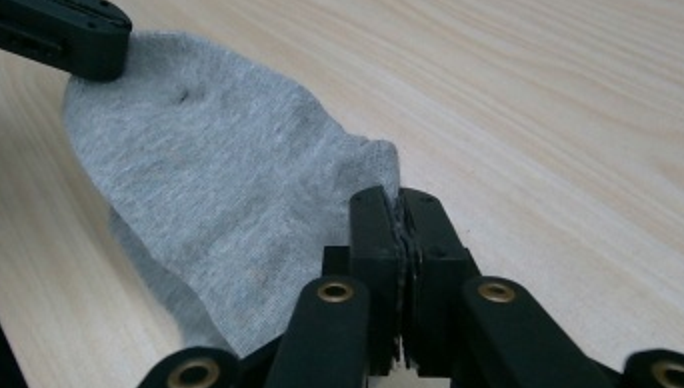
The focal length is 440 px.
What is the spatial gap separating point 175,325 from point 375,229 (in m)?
0.123

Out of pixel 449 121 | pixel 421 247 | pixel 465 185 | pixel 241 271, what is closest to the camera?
pixel 421 247

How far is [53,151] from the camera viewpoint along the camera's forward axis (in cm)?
23.2

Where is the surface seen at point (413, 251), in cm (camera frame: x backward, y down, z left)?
(-7.8, 1.0, -1.3)

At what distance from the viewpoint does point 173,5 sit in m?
0.289

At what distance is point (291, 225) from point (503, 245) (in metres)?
0.094

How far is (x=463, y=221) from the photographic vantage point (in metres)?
0.179

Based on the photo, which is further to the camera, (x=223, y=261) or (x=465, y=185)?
(x=465, y=185)

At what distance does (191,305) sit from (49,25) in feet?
0.356

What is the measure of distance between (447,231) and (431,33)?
0.190 meters

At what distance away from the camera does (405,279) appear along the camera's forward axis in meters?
0.077

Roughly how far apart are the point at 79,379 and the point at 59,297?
0.126 feet

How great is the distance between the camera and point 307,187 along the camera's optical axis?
0.406ft

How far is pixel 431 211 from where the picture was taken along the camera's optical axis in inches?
3.48

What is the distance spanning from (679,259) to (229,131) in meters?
0.172

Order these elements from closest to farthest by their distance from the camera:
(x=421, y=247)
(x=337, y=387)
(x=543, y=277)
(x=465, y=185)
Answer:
(x=337, y=387), (x=421, y=247), (x=543, y=277), (x=465, y=185)

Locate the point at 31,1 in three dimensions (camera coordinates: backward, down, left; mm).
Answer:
(-151, -66, 106)

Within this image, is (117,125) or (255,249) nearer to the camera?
(255,249)

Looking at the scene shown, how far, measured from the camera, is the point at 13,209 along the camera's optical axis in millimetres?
214

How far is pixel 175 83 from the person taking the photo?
172 millimetres

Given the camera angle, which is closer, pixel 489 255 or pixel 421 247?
pixel 421 247

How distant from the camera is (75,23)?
15.1cm

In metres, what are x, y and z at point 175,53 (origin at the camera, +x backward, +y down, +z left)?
(-0.171, -0.055, 0.065)
